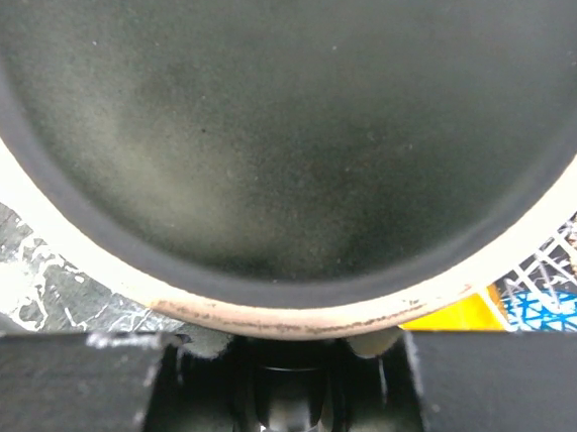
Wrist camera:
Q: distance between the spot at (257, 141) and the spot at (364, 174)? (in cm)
approximately 1.7 cm
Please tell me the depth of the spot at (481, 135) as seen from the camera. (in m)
approximately 0.058 m
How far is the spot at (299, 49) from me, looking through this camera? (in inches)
approximately 2.4 in
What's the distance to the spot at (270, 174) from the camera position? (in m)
approximately 0.060 m
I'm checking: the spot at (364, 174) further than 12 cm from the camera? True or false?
false
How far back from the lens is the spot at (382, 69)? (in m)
approximately 0.060 m
